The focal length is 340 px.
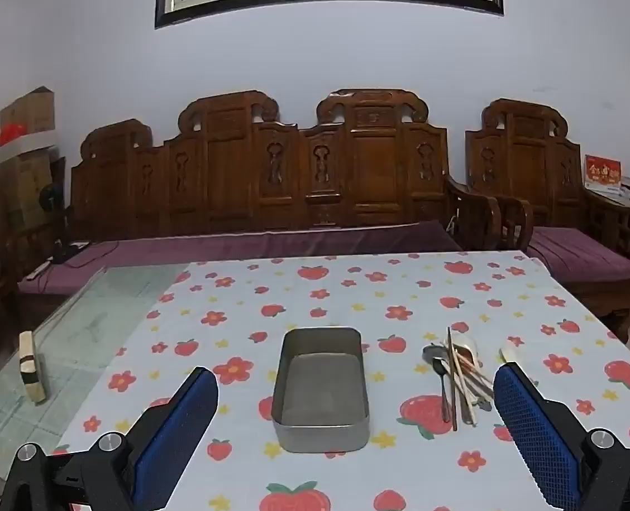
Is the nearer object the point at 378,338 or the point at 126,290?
the point at 378,338

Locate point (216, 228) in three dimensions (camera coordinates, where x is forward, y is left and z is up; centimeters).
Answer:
(162.6, 48.2, 13.3)

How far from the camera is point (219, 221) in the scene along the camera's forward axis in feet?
5.32

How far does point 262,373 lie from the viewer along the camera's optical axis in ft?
1.75

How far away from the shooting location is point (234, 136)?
1563 mm

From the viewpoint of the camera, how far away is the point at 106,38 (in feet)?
4.67

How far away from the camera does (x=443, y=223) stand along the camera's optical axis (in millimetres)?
1527

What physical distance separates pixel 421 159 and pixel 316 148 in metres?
0.49

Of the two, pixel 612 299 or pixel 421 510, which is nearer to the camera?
pixel 421 510

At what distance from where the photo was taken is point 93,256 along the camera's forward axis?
145.6cm

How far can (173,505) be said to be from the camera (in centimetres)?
30.2

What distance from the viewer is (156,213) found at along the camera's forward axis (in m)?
1.65

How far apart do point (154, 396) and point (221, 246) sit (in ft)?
3.24

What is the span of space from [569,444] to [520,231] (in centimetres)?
113.8

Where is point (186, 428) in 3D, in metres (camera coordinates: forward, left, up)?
(0.089, 0.040, -0.051)

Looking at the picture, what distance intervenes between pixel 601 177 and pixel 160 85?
2451 mm

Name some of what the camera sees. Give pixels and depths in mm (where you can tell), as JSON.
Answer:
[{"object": "strawberry-print tablecloth", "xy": [300, 477], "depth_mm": 347}, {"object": "glass tabletop", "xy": [77, 338]}, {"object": "small wooden block", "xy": [33, 367]}, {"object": "empty grey metal tin", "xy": [321, 391], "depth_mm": 482}, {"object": "carved wooden sofa", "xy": [300, 183], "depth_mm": 1572}]

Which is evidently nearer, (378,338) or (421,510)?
(421,510)
